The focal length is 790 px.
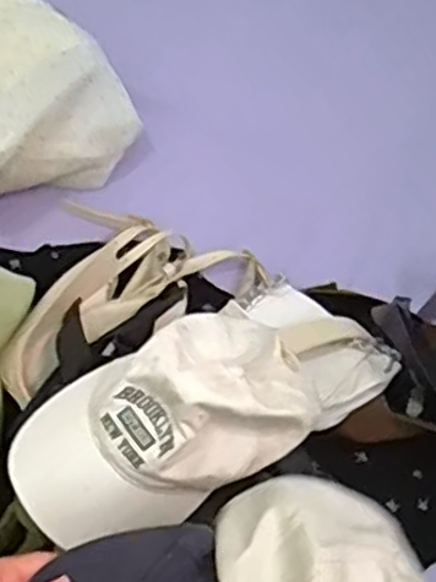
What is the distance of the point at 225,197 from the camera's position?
1.03 meters

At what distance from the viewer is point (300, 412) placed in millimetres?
658

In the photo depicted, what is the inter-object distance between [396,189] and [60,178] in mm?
425

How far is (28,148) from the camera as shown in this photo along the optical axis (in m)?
0.92

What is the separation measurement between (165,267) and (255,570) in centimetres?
49.8

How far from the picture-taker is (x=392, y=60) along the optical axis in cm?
112.0

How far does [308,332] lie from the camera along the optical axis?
0.82 metres

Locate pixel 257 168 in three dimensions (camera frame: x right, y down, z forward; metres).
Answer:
(0.054, -0.158, 1.042)

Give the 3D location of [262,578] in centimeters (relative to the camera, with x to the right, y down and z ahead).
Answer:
(2.4, 15.7, 42.0)

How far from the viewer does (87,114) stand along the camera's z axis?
0.94 meters

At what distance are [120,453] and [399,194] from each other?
564 mm

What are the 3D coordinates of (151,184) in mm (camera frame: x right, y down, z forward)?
(-83, -134, 1028)

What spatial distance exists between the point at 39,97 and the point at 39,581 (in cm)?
60.1

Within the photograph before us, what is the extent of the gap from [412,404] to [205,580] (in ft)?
1.57

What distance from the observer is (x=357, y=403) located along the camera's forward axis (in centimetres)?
79.5

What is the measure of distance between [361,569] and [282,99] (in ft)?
2.54

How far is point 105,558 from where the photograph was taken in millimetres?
460

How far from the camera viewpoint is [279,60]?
1.09 m
